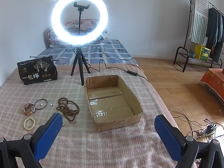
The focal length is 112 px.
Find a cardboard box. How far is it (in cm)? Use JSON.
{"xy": [135, 100], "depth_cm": 40.5}
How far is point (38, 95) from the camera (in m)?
0.48
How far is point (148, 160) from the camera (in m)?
0.25
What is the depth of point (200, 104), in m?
0.90
